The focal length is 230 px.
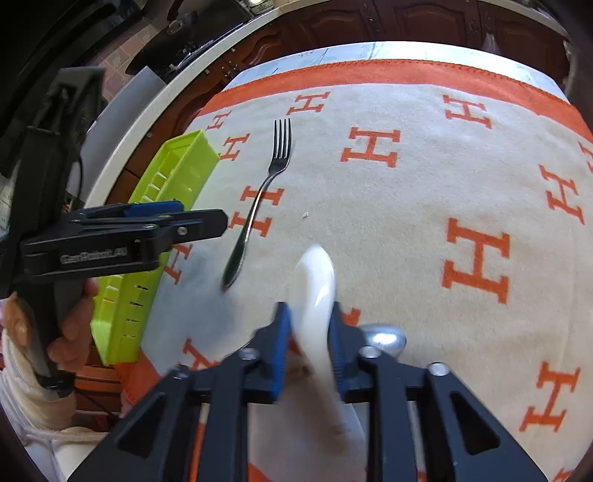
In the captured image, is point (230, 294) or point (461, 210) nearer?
point (461, 210)

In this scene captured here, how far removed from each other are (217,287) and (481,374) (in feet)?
0.654

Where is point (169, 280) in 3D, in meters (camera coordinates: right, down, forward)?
(-0.146, 0.027, 0.211)

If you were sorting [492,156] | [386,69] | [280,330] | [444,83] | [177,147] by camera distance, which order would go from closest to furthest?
[280,330] → [492,156] → [444,83] → [386,69] → [177,147]

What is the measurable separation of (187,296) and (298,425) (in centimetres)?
14.8

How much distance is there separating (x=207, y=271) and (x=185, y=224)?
8.3 cm

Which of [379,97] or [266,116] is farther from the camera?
[266,116]

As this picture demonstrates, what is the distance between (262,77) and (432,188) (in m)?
0.384

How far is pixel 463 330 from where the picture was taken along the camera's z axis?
0.100 meters

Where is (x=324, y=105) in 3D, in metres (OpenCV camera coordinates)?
(0.019, -0.163, 0.210)

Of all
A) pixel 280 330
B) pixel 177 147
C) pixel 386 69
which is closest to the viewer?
pixel 280 330

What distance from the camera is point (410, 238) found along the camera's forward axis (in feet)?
0.428

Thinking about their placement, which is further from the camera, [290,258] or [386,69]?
[386,69]

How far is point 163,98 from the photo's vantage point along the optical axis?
0.344 meters

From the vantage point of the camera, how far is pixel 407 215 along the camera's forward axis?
136 mm

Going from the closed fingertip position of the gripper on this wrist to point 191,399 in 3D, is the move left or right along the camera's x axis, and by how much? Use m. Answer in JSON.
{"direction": "left", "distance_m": 0.041}

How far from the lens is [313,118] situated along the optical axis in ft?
0.683

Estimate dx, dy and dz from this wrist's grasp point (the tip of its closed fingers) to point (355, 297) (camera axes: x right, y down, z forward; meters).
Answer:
(0.028, -0.011, 0.003)

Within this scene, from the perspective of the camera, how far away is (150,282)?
0.209 meters

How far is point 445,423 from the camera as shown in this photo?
0.042 meters

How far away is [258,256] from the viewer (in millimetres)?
172

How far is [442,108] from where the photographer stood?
0.152m

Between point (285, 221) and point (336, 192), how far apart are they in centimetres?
4.4

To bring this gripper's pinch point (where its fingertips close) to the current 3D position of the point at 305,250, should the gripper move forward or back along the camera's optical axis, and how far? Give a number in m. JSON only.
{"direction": "forward", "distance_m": 0.028}

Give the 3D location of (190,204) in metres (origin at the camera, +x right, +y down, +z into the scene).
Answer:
(-0.135, -0.059, 0.234)

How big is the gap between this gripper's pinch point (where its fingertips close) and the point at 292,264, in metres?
0.043

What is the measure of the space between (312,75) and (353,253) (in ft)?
0.907
